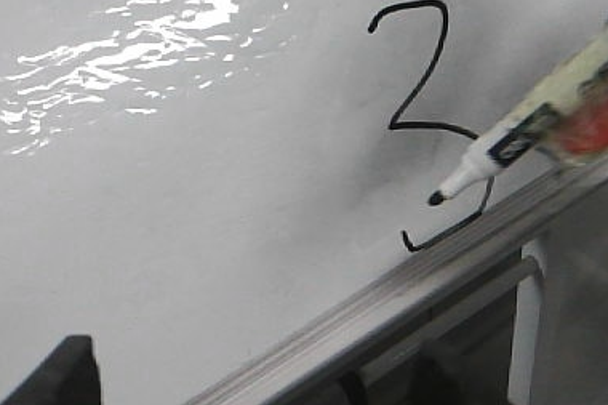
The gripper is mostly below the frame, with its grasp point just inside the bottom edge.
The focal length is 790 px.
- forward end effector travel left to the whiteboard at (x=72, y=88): 0.191 m
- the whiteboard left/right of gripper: Left
